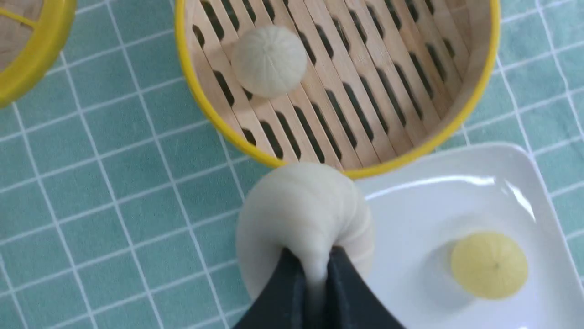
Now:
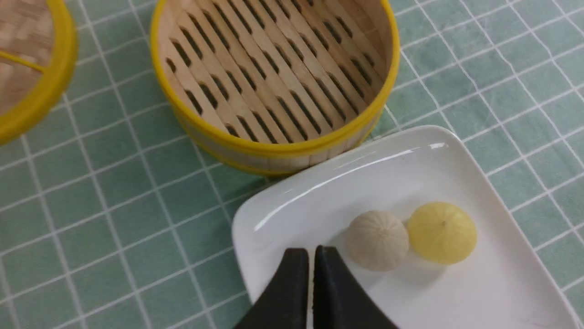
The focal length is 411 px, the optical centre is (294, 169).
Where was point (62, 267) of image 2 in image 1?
[67, 261]
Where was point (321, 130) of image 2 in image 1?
[374, 136]
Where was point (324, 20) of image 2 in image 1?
out of view
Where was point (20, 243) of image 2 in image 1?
[21, 232]
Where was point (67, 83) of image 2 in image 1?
[62, 35]
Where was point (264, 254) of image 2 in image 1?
hidden
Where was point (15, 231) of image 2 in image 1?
[14, 218]
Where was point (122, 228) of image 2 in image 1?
[134, 224]
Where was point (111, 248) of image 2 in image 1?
[121, 245]
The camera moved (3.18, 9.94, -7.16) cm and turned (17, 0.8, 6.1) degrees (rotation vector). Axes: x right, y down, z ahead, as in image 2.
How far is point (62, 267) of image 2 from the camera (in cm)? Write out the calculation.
In image 1: (67, 261)
Lens distortion: small
Without the rotation = (67, 261) rotated by (-17, -0.8, -6.1) degrees = (48, 433)
Disparity in y = 433 - 267 = 166 px
Pixels from centre = 433 - 169 = 264 px
Depth = (focal length * move down - pixels from centre * move ahead) / disparity = (411 * 9.94 - 264 * (-7.16)) / 166 = (4085.34 - (-1890.24)) / 166 = 5975.58 / 166 = 36.0 cm
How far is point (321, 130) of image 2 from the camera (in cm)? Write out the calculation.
In image 1: (374, 136)
Lens distortion: small
Without the rotation = (374, 136) rotated by (-17, -0.8, -6.1) degrees = (372, 251)
Disparity in y = 251 - 130 = 121 px
Pixels from centre = 251 - 169 = 82 px
Depth = (focal length * move down - pixels from centre * move ahead) / disparity = (411 * 9.94 - 82 * (-7.16)) / 121 = (4085.34 - (-587.12)) / 121 = 4672.46 / 121 = 38.6 cm
